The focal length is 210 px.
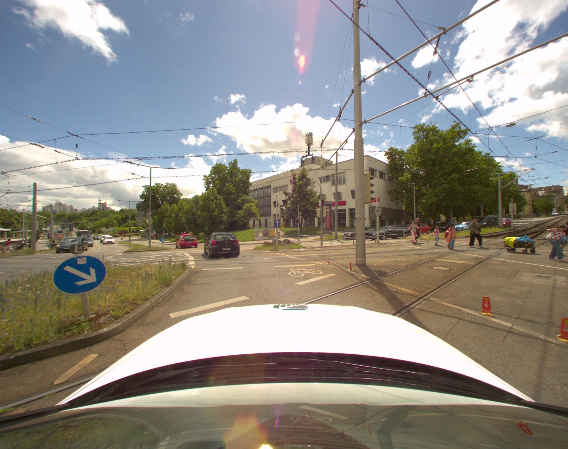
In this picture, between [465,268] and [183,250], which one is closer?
[465,268]

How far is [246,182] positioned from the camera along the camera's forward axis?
59.2 meters

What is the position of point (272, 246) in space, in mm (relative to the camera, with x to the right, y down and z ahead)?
(-1194, 1766, 16496)

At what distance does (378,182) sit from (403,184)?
406cm

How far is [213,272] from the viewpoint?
8003 mm

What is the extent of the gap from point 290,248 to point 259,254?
334 cm

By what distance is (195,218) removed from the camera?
35746 mm

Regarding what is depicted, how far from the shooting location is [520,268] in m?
6.68

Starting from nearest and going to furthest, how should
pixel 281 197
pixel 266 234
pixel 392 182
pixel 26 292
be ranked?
pixel 26 292 → pixel 266 234 → pixel 392 182 → pixel 281 197

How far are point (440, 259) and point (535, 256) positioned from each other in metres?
3.69

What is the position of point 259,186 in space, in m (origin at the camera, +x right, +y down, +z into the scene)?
(-9.94, -12.50, 73.04)

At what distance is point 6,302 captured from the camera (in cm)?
365

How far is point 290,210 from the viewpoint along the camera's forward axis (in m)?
32.5

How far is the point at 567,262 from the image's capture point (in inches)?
285

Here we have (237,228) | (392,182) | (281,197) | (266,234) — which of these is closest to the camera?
(266,234)

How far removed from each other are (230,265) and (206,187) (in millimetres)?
53289

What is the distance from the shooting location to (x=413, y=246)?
44.5 ft

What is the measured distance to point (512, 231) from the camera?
22676mm

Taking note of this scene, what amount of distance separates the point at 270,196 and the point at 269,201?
6.89 ft

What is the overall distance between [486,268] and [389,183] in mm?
37225

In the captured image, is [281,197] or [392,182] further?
[281,197]

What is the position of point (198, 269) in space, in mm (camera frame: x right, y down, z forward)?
(-3660, 1887, 8721)

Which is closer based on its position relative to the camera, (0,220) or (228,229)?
(228,229)
